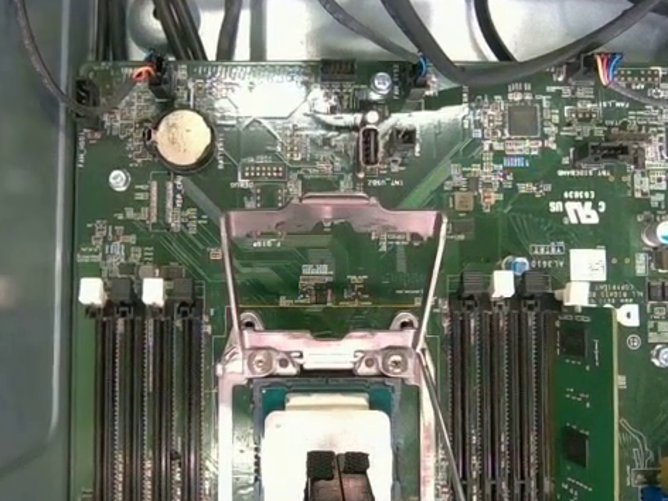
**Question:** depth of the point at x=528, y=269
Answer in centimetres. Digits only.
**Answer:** 19.7

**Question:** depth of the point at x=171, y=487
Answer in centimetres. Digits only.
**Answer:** 19.0

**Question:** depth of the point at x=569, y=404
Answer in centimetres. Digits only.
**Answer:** 18.6

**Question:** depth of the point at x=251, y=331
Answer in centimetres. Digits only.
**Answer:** 19.5

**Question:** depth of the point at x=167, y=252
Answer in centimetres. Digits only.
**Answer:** 19.8

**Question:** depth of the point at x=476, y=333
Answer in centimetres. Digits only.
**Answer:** 19.9

